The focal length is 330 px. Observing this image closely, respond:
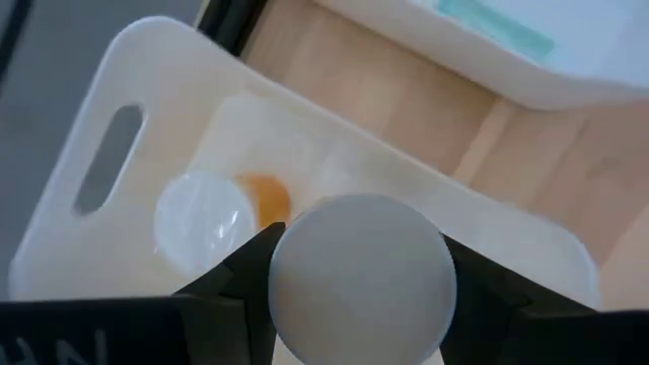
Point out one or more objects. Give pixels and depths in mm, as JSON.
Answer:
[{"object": "white cap", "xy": [303, 303], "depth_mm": 77}]

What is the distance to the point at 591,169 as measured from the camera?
17.2 cm

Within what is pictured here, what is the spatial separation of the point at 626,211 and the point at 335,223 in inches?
7.14

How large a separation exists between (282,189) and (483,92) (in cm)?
12.3

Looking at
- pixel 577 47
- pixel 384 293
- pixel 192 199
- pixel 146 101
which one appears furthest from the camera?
pixel 577 47

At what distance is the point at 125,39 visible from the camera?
0.12 m

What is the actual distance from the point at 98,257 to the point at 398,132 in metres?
0.17

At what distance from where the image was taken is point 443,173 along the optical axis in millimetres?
181

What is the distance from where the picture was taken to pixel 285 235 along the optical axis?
7.8 cm

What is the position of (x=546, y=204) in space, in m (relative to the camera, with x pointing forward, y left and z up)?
(0.176, -0.118, -0.010)

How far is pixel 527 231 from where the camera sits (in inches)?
7.01

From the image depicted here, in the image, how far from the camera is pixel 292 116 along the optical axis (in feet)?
0.63

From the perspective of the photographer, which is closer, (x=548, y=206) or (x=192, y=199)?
(x=192, y=199)

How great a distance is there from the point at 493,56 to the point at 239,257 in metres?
0.13

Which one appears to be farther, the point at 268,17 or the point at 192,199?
the point at 268,17

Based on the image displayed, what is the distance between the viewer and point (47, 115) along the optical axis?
0.716ft

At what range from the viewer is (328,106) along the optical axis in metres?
0.19

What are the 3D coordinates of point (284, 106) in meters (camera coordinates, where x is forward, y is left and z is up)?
(0.190, 0.025, 0.046)
